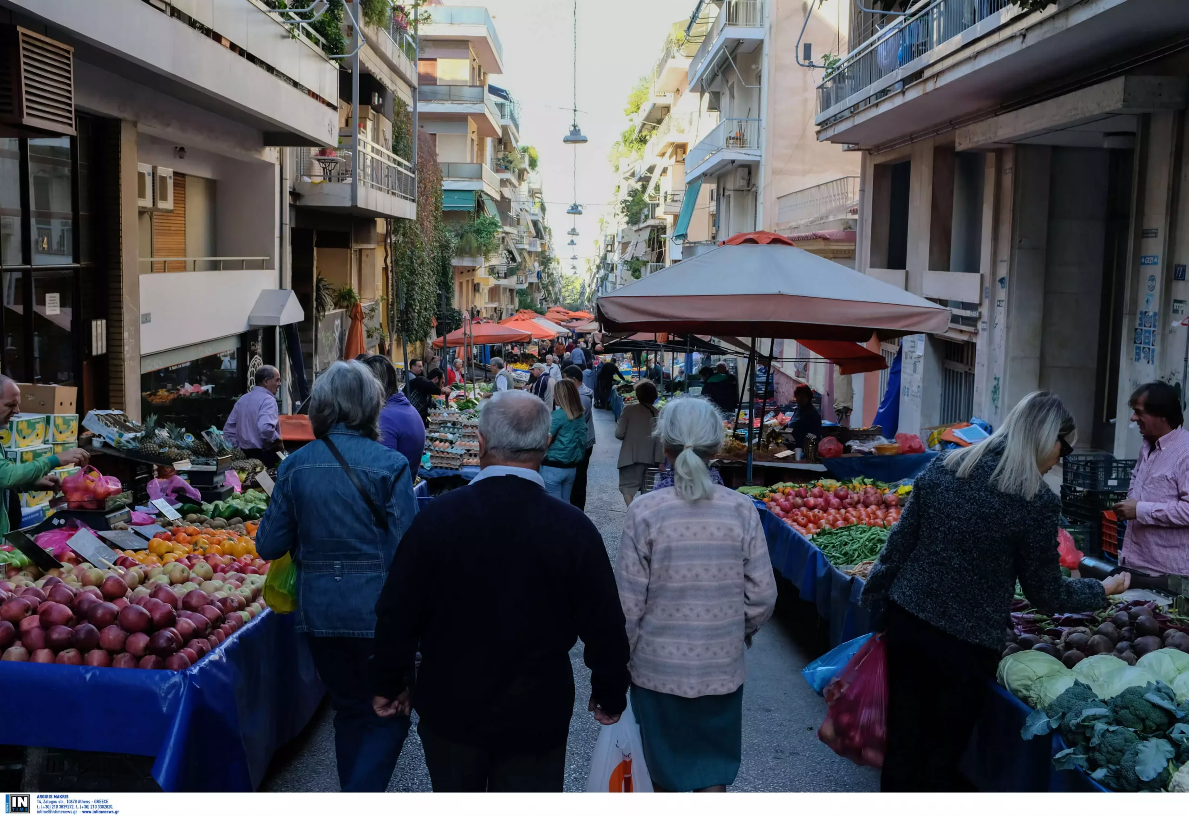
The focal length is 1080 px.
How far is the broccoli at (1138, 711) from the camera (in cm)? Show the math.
Opposite edges: (1109, 704), (1176, 704)
True size ≈ 23.3 cm
Size in pixels = 1176 − 1109 = 67 px
Depth = focal length × true size ÷ size in pixels = 1080 × 23.3 ÷ 67 = 375.6 cm
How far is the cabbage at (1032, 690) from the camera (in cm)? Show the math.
Opposite edges: (1006, 656), (1055, 697)
True size ≈ 25.6 cm
Size in pixels = √((1055 − 1006)² + (697 − 656)²) = 64 px
Depth = focal length × true size ÷ size in pixels = 1080 × 25.6 ÷ 64 = 432.0 cm
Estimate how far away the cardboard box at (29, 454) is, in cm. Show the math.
Opposite edges: (6, 456), (54, 451)
True size ≈ 36.2 cm
Size in pixels = √((54 − 6)² + (456 − 451)²) = 48 px
Depth = focal length × true size ÷ size in pixels = 1080 × 36.2 ÷ 48 = 814.5 cm
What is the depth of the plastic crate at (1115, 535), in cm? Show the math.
Opposite edges: (1114, 512), (1110, 559)
True size ≈ 31.1 cm
Size in pixels = √((1114 − 1110)² + (559 − 512)²) = 47 px
Depth = focal length × true size ÷ size in pixels = 1080 × 31.1 ÷ 47 = 714.6 cm
